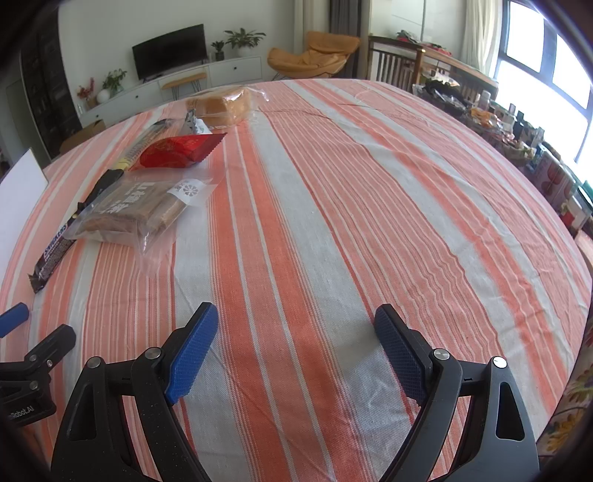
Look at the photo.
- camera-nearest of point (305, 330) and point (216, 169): point (305, 330)
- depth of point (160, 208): 5.7 in
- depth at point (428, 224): 6.2 in
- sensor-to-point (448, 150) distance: 9.6 in
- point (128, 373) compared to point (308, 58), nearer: point (128, 373)
